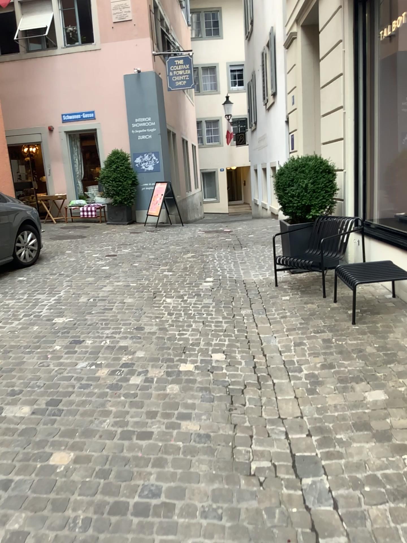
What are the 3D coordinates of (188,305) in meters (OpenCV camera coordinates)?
(-0.14, 0.41, 4.59)

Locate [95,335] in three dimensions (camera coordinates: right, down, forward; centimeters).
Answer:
(-92, 60, 386)

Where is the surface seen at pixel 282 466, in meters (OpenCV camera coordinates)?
(0.39, 1.00, 2.24)

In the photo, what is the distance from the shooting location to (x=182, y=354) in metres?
3.50

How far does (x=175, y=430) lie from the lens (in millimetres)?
2529

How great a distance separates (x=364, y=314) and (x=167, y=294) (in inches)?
80.5

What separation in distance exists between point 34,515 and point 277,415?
1396 millimetres

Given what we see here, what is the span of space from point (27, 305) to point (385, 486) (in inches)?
146

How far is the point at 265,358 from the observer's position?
11.2 ft

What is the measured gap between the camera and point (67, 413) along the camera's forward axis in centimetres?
269

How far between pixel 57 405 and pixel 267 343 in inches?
66.3

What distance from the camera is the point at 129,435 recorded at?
2.48 meters

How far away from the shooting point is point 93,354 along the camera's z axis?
3.49m

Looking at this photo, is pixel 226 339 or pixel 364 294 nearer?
pixel 226 339

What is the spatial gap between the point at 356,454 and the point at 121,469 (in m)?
1.18

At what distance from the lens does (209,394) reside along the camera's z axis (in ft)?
9.57

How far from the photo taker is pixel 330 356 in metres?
3.33

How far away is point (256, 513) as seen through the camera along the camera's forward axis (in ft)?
6.42

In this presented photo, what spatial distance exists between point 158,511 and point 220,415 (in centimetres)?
80
